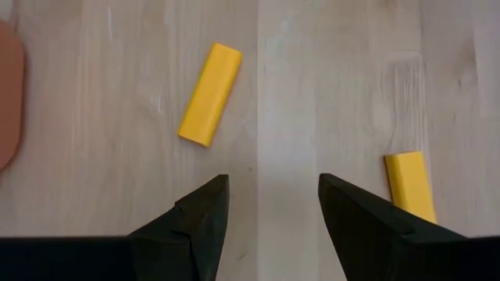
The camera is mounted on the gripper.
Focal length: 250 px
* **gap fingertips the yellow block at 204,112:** 0.094 metres.
